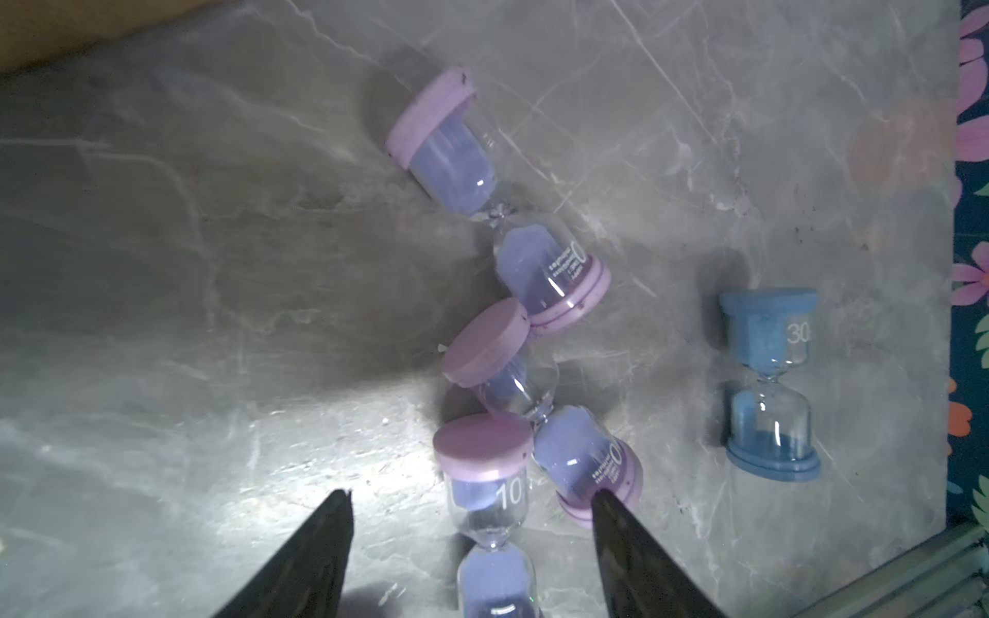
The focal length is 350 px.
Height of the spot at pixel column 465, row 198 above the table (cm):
2
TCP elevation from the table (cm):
8
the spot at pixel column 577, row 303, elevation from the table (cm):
4
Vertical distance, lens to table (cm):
16
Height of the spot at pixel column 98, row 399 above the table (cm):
0
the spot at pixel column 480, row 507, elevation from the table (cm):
3
